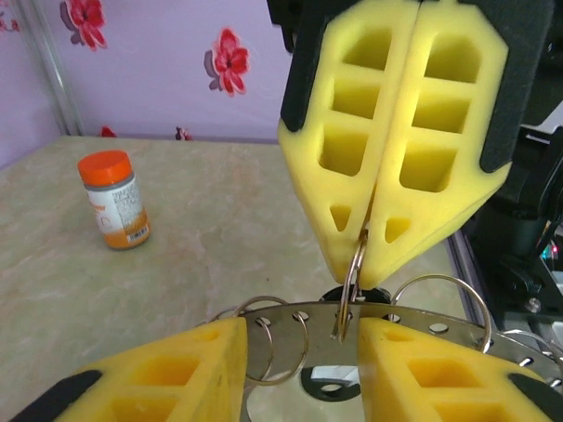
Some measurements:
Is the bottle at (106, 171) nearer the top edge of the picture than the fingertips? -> Yes.
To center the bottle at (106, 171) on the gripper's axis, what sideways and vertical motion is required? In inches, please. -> Move the gripper 8.2 inches left and 3.5 inches down.
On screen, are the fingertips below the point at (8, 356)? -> No.
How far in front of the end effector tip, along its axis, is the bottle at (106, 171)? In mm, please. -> That'd be 275 millimeters.
